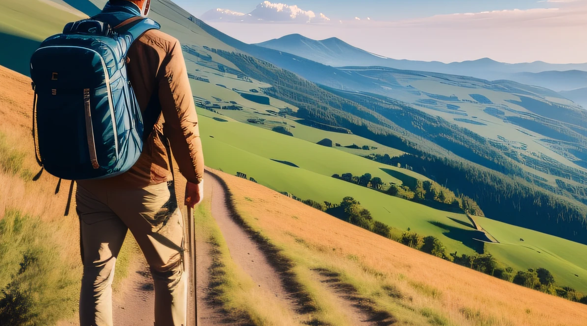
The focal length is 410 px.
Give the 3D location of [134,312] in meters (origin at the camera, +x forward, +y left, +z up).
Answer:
(4.98, 1.97, -1.82)

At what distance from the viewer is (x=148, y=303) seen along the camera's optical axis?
528 cm

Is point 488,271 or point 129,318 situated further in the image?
point 488,271

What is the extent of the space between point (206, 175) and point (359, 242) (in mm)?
15348

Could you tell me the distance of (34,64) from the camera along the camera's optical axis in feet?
7.42

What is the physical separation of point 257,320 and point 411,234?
61.7 m

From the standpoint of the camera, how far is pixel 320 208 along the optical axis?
7185 cm

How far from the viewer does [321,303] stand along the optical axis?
6.76 metres

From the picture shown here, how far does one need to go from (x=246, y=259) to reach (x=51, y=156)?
7.89 meters

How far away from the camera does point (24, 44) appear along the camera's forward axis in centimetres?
5998

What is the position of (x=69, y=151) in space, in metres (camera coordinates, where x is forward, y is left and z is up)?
(2.35, 1.36, 0.07)

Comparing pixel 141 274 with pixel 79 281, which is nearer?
pixel 79 281

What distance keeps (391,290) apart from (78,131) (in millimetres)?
7387

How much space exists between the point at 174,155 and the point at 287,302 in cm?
468

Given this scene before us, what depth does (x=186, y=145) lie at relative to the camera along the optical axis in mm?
2823

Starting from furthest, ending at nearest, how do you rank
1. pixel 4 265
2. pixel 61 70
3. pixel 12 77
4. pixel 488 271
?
pixel 488 271 > pixel 12 77 > pixel 4 265 > pixel 61 70

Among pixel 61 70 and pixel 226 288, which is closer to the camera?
pixel 61 70

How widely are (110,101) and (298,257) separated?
27.5 feet

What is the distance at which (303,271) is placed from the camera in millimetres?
8799

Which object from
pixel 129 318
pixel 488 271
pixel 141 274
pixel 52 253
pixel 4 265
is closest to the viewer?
pixel 4 265

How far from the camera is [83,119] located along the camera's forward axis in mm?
2313

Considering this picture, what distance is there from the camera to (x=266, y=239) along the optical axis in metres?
12.3

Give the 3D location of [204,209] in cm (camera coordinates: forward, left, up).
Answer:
(1475, 328, -166)
